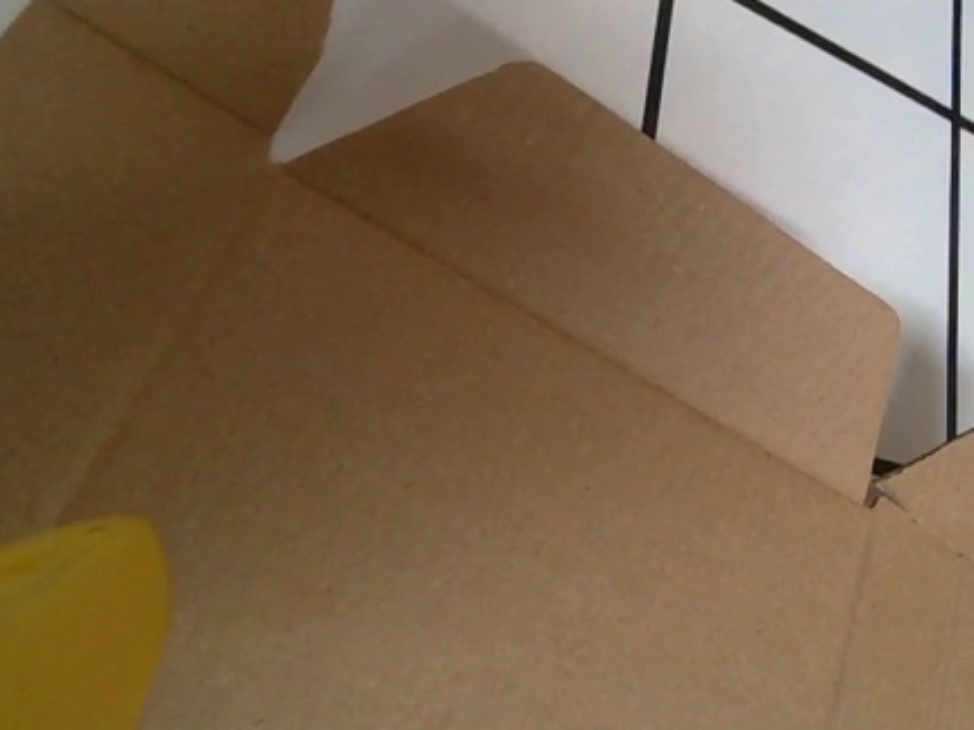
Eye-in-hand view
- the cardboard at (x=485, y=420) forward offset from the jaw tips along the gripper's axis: 56 millimetres
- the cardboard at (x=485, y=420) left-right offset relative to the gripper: 17 millimetres to the left
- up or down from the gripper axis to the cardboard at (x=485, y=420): down
